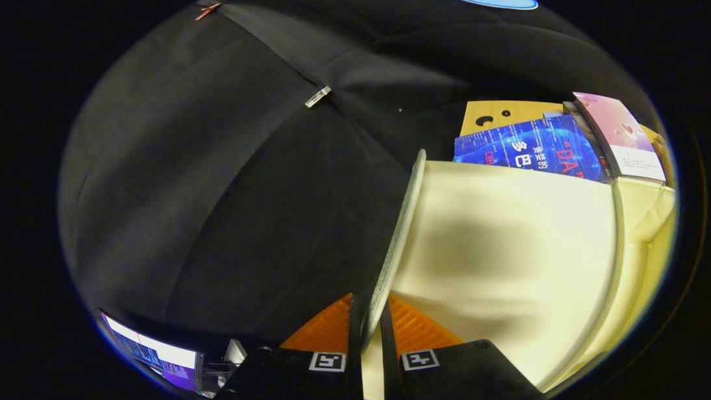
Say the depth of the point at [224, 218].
Approx. 18.3 in
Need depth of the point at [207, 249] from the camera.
Approx. 16.9 in
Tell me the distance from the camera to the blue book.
Approx. 10.7 in
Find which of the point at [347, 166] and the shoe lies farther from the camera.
I can't tell, because I don't see any shoe.
